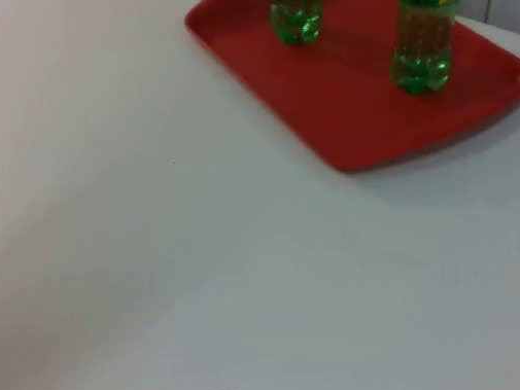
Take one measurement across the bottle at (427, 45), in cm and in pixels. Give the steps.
Real span ≈ 5.3 cm
Opposite edges: (397, 42), (450, 49)
Apparent span = sqrt((450 - 397)^2 + (49 - 42)^2) = 53 px
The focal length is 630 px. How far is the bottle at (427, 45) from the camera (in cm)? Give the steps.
Depth = focal length * real span / apparent span = 630 * 5.3 / 53 = 63.0 cm
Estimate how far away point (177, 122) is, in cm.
65.7
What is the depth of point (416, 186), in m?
0.572
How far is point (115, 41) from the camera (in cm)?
77.3
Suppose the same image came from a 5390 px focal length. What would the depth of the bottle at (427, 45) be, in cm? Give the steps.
Depth = focal length * real span / apparent span = 5390 * 5.3 / 53 = 539.0 cm
